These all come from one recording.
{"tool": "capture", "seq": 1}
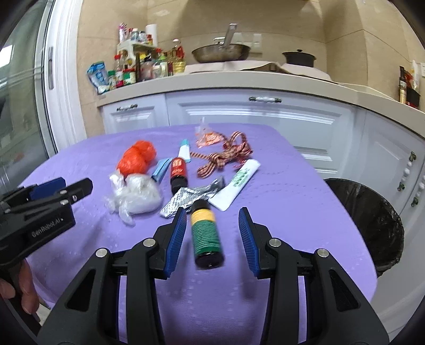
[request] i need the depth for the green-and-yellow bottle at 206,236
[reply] about 12.1 centimetres
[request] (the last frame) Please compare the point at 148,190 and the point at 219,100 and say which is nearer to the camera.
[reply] the point at 148,190
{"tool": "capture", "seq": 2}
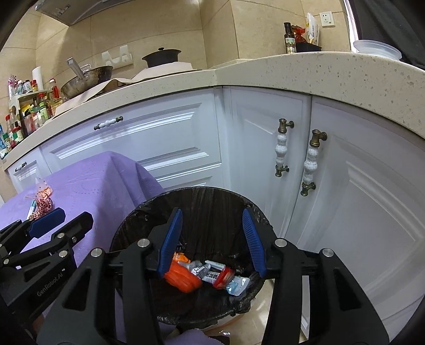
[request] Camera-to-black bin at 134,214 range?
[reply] about 29.5 centimetres
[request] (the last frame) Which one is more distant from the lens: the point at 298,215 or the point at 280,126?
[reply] the point at 298,215
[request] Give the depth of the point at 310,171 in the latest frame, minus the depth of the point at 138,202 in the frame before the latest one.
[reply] 6.0 centimetres
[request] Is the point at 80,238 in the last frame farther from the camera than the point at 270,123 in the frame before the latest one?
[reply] no
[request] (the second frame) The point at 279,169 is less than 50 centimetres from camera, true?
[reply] yes
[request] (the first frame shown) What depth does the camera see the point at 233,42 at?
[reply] about 80.4 centimetres
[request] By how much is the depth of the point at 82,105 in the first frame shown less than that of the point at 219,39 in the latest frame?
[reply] 8.7 centimetres
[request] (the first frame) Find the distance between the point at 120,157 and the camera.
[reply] about 31.9 centimetres
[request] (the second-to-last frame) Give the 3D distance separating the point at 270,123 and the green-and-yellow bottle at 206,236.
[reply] about 55.5 centimetres
